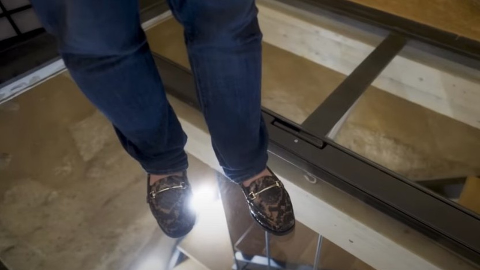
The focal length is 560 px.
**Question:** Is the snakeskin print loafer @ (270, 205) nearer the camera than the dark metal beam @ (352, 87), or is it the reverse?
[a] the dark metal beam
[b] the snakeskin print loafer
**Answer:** b

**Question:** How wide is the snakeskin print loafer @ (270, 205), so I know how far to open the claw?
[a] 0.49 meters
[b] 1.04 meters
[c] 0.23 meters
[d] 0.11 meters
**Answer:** d

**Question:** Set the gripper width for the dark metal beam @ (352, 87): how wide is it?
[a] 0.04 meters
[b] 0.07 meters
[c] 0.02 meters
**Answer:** b

